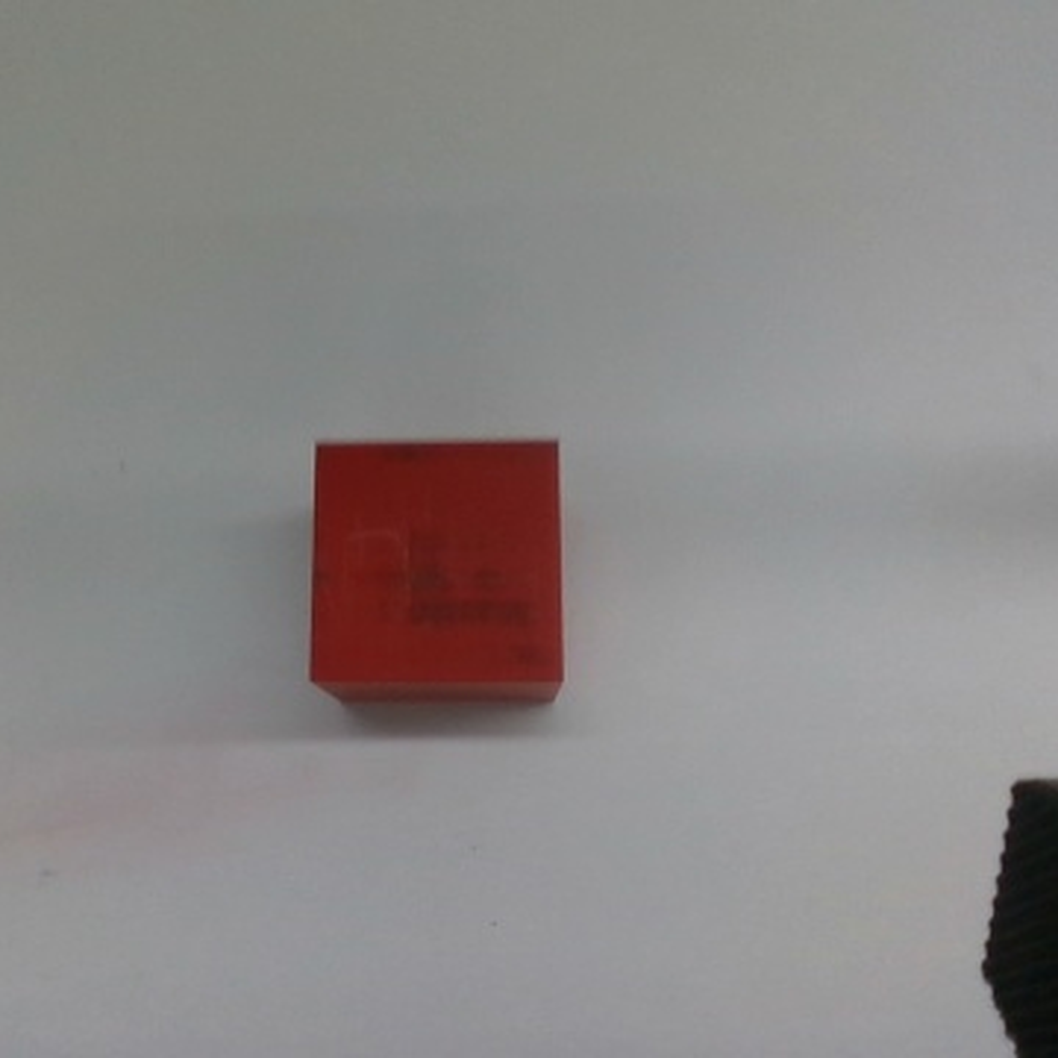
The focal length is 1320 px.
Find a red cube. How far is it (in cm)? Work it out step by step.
Position in the image: (433, 509)
Edge pixels: (437, 442), (437, 697)
Apparent size = 697 - 442 = 255 px
Actual size ≈ 5.2 cm
Depth = focal length · actual size / apparent size = 1320 · 5.2 / 255 = 26.9 cm
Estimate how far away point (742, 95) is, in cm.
34.2
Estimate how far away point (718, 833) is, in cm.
30.2
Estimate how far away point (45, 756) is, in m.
0.317
